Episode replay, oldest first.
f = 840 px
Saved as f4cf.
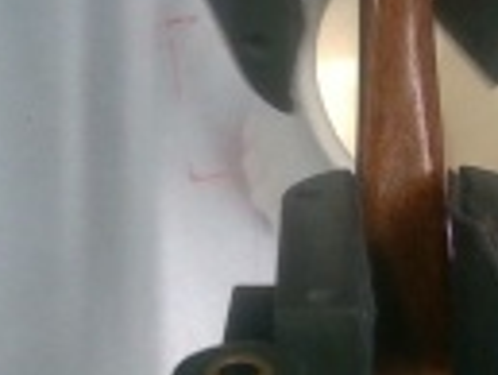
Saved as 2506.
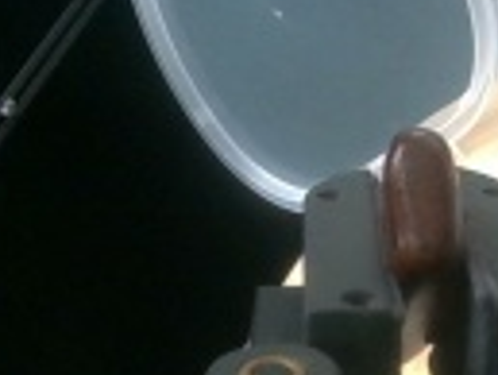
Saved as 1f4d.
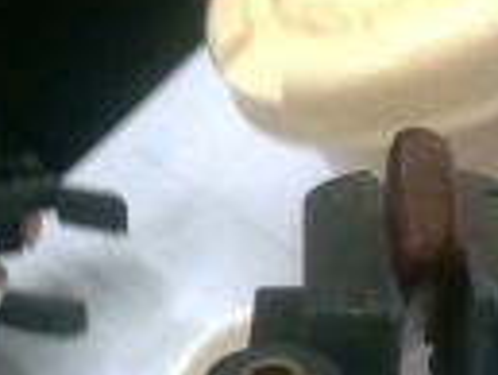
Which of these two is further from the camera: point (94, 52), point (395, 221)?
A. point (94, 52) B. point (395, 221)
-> A. point (94, 52)
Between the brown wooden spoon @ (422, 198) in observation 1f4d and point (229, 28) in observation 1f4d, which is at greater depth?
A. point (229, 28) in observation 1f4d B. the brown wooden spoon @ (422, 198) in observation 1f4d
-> A. point (229, 28) in observation 1f4d
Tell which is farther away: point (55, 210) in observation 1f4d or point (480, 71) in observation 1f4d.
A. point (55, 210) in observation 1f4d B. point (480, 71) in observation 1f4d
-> A. point (55, 210) in observation 1f4d
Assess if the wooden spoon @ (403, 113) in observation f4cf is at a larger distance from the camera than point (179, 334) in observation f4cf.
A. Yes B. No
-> B. No
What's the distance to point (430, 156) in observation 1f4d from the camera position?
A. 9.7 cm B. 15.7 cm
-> A. 9.7 cm
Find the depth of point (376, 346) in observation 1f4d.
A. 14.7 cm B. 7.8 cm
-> B. 7.8 cm
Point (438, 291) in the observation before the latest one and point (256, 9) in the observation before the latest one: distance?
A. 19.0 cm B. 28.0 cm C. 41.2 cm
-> A. 19.0 cm
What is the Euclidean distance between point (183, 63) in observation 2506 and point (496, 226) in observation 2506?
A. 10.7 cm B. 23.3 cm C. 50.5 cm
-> B. 23.3 cm
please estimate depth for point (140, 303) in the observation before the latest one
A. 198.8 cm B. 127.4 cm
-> B. 127.4 cm
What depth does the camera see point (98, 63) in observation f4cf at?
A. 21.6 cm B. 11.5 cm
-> A. 21.6 cm
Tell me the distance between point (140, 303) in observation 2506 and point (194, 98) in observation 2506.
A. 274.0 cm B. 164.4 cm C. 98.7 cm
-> C. 98.7 cm
